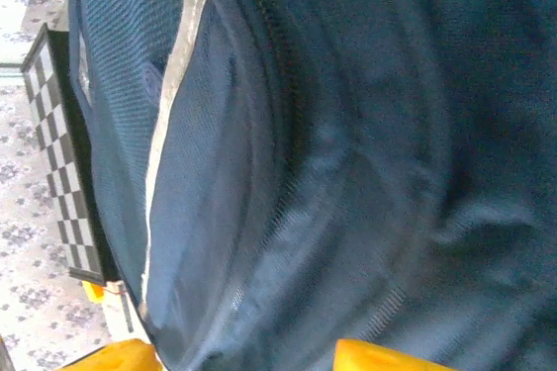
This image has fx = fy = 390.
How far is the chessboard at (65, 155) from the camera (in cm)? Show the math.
Actual span ≈ 35.4 cm
Edges: (40, 31), (91, 281)
Span in pixels = √((91 - 40)² + (281 - 31)²) = 255 px
Distance from the camera = focal length × actual span / span in pixels = 390 × 35.4 / 255 = 54.1 cm
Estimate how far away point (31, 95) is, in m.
0.618
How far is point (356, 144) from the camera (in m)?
0.102
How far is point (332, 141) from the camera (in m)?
0.102
